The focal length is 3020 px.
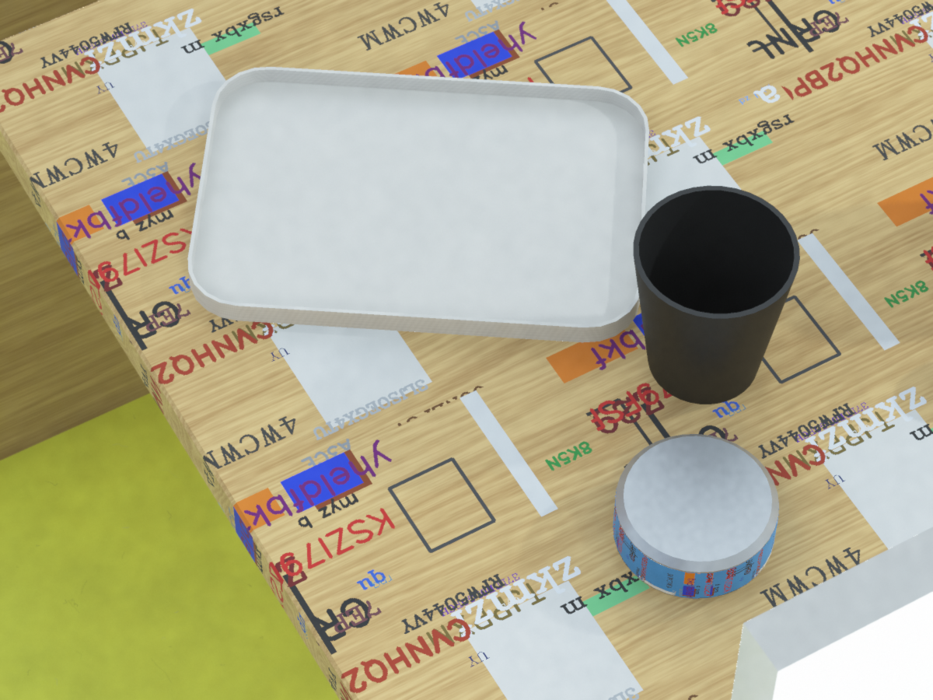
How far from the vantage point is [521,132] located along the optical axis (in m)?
1.75

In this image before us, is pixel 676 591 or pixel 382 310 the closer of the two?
pixel 676 591

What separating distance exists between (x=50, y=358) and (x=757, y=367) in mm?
959

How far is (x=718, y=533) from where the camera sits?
5.094 ft

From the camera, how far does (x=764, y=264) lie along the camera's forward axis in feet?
5.32

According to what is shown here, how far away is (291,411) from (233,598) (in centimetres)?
83.6

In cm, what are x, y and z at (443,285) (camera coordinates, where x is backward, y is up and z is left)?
(-168.3, 3.6, 1.3)

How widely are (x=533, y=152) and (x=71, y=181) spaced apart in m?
0.27

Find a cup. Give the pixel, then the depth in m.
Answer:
(711, 274), 1.649 m

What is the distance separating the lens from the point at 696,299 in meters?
1.66

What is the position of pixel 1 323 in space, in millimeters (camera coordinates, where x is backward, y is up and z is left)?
(-2387, 21, 367)

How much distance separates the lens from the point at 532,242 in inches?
66.96

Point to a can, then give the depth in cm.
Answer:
(695, 516), 155.9 cm

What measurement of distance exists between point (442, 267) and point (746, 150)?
19.6 centimetres

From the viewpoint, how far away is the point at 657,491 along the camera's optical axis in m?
1.57

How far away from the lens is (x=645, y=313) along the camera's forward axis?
1.60m

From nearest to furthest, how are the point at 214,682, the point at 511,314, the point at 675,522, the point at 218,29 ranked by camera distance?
the point at 675,522
the point at 511,314
the point at 218,29
the point at 214,682

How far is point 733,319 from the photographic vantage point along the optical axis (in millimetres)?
1556

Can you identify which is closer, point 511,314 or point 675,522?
point 675,522
